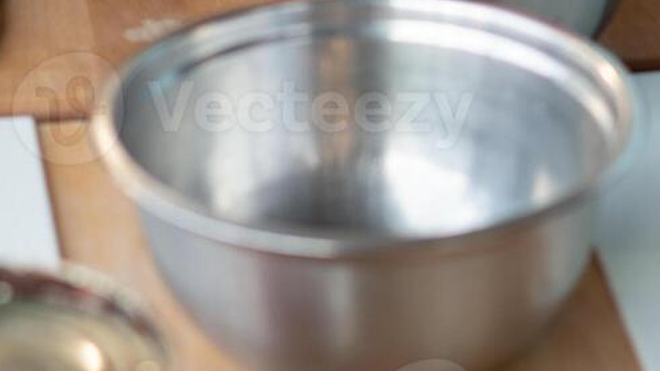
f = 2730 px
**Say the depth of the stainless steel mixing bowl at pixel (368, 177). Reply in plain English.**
The camera's distance to the stainless steel mixing bowl at pixel (368, 177) comes out to 1.3 m.

